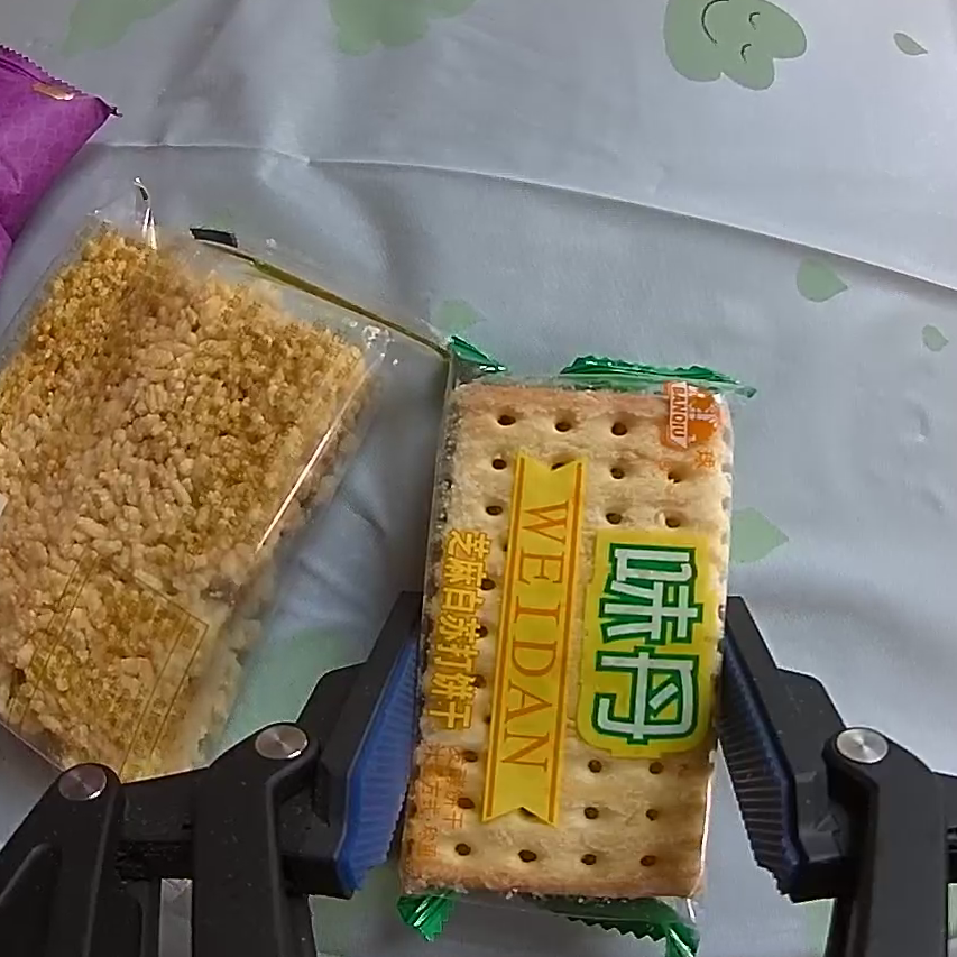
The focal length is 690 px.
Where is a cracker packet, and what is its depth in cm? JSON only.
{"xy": [587, 487], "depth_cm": 11.1}
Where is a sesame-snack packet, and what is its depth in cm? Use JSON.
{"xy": [169, 406], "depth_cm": 10.6}
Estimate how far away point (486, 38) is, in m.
0.163
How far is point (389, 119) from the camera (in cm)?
15.1
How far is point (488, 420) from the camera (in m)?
0.115
